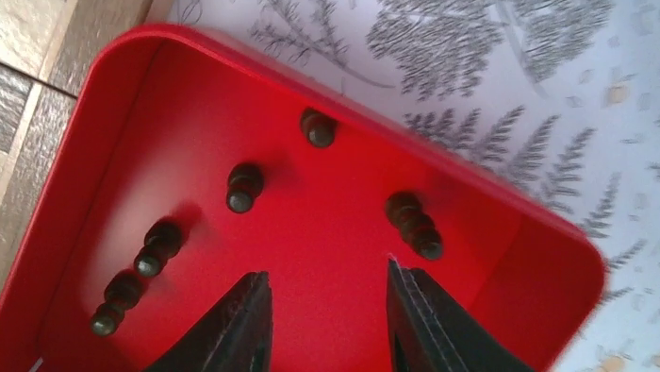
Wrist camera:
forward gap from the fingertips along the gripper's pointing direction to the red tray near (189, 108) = 8 cm.
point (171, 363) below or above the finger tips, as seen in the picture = Below.
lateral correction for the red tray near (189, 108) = Left.
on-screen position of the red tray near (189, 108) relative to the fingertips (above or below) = Above.
